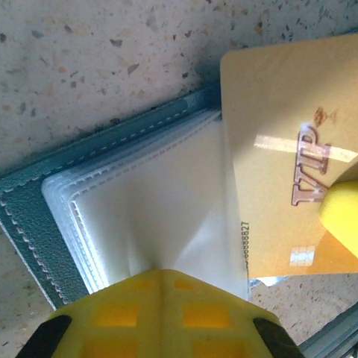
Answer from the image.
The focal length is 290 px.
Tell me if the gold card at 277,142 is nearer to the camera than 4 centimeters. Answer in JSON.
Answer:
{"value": false}
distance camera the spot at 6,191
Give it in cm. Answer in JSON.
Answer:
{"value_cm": 6.7}
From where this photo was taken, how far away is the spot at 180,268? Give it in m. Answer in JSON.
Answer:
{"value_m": 0.096}
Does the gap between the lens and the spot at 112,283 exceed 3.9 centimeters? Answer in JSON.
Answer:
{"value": true}
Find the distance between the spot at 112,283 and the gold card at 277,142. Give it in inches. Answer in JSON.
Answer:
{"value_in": 2.5}
